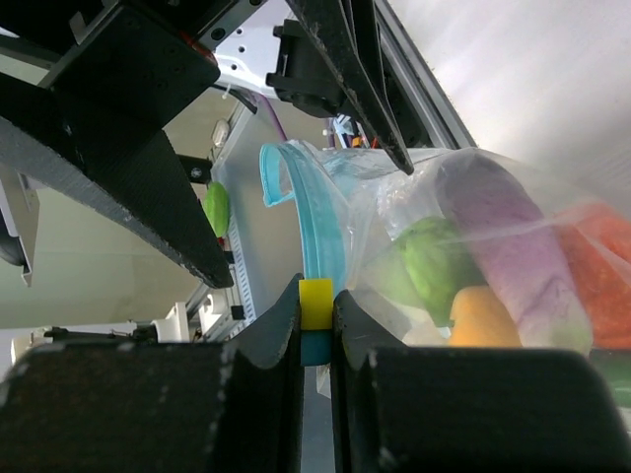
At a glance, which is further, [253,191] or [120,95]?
[253,191]

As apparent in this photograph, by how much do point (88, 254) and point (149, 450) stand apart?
5.285ft

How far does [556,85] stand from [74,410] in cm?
37.6

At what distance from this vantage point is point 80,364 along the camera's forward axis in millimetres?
36

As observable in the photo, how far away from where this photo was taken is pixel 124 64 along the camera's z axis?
0.137 m

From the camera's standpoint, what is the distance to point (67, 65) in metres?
0.127

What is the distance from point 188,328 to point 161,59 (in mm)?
931

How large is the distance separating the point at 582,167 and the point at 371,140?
0.236 metres

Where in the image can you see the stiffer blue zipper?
[320,236]

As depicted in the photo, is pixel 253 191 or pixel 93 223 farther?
pixel 93 223

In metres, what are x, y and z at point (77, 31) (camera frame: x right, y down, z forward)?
(-0.081, -0.069, 0.127)

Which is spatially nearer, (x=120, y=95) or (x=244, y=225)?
(x=120, y=95)

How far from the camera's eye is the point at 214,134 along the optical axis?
2.973 ft

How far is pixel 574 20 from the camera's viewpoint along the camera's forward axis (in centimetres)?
30.2

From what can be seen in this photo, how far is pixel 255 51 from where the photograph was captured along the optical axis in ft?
1.314

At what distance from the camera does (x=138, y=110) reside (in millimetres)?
149

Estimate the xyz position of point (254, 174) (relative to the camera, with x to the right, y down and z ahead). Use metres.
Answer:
(-0.127, -0.125, 0.754)

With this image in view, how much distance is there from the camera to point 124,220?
0.131 metres
